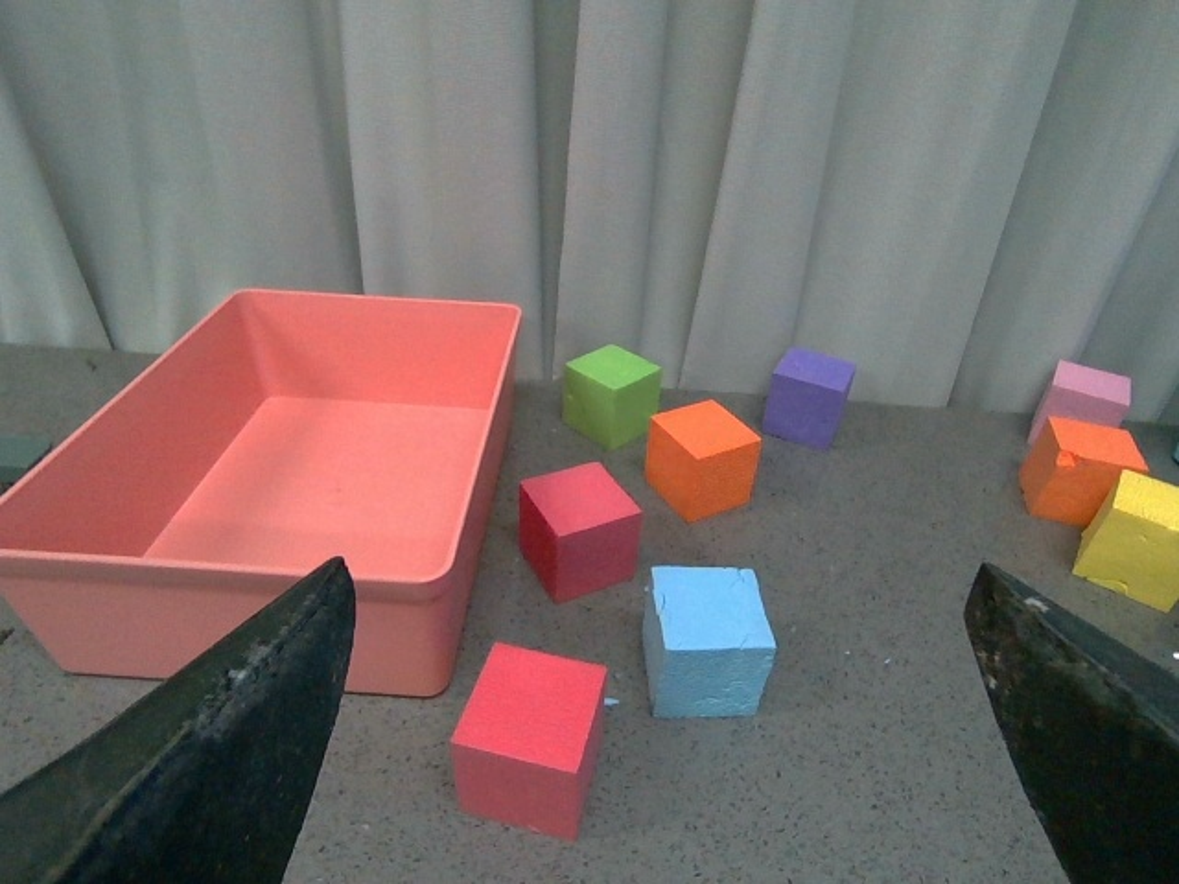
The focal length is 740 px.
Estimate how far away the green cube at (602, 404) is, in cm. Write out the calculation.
Physical span ≈ 8.2 cm
Opposite edges: (588, 435), (629, 352)
Span in the image = √((629 − 588)² + (435 − 352)²) = 93 px
Depth = focal length × physical span / span in the image = 740 × 8.2 / 93 = 65.2 cm
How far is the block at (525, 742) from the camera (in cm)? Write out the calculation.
Physical span ≈ 8.1 cm
Opposite edges: (506, 821), (548, 653)
Span in the image = √((548 − 506)² + (821 − 653)²) = 173 px
Depth = focal length × physical span / span in the image = 740 × 8.1 / 173 = 34.6 cm
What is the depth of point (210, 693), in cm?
7.1
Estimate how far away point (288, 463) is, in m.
0.590
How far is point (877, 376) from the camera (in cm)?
71.0
